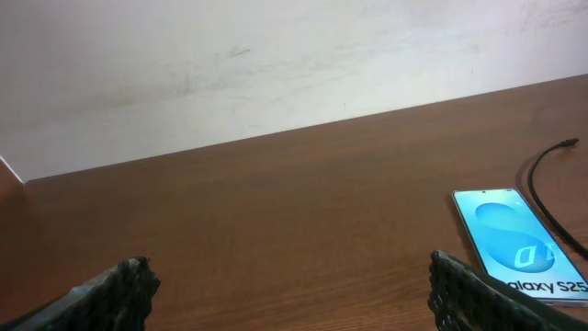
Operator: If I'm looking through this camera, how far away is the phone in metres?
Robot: 0.267
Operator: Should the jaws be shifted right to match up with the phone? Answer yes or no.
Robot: yes
